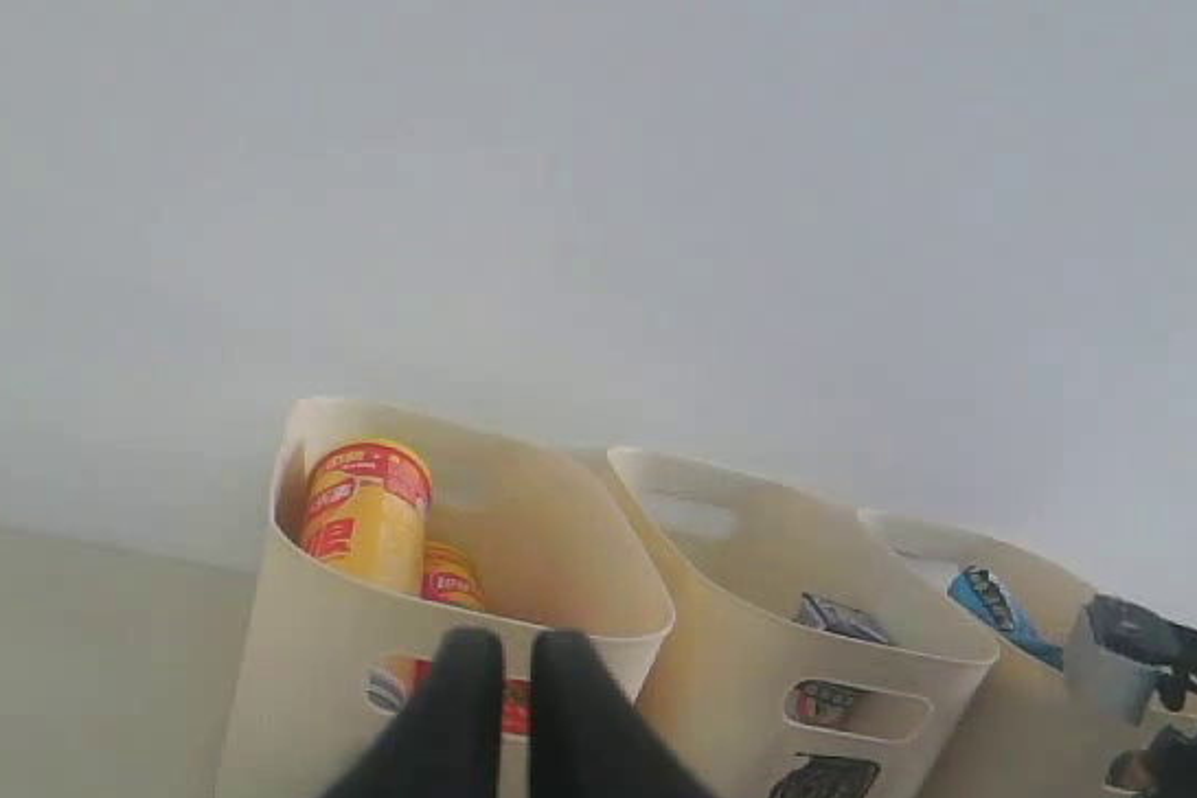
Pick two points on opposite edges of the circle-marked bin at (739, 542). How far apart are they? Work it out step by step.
Physical size ~ 20.8 cm
Opposite edges: (621, 506), (922, 778)
Size in the image = sqrt((922 - 621)**2 + (778 - 506)**2) = 406 px
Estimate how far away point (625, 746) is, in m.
0.09
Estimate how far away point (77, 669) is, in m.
0.55
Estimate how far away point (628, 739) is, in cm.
8.8
